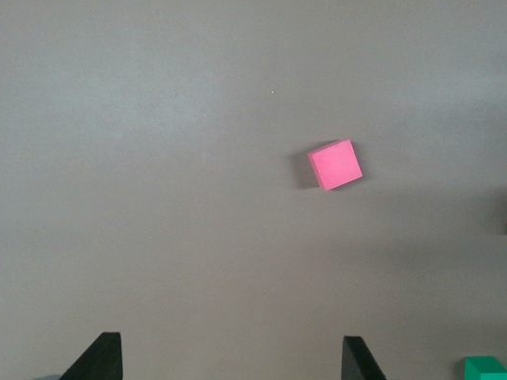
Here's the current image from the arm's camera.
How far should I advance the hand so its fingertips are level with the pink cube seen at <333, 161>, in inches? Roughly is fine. About 16 inches.
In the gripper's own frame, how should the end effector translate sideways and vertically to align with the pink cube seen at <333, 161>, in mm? Right 125 millimeters, then up 106 millimeters.
